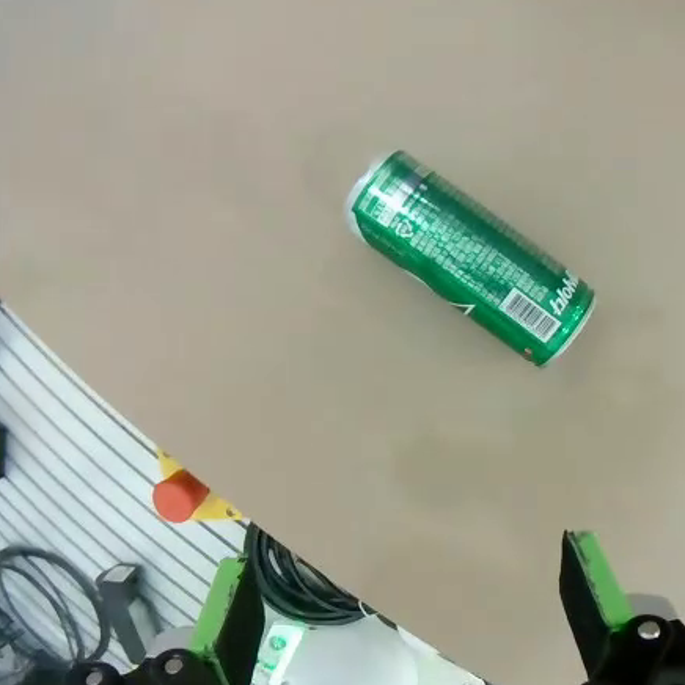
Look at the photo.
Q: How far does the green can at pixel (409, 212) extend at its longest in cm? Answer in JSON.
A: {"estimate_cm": 13.4}
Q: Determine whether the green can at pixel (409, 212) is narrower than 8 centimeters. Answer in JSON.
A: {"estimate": true}
